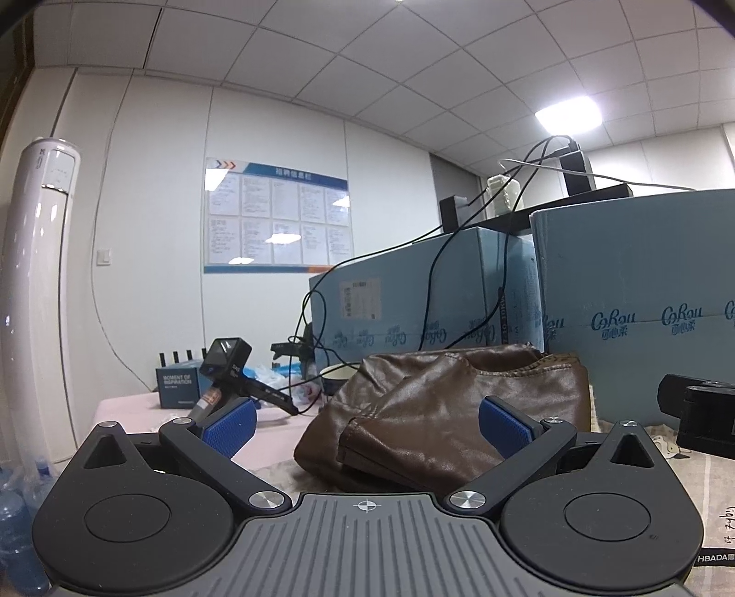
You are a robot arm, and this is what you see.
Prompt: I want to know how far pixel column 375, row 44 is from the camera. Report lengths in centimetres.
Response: 177

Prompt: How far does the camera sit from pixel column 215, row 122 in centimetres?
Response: 195

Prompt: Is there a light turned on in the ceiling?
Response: Yes, a bright panel light is on in the ceiling.

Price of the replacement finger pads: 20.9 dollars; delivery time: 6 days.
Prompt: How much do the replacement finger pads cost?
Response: The replacement finger pads cost 20.9 dollars.

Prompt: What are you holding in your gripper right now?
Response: Nothing, it looks empty.

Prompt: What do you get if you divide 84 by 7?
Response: 12

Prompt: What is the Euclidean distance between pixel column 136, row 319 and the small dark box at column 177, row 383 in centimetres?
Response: 131

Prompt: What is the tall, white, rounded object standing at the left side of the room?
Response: It looks like a tall, column-shaped floor-standing air conditioner.

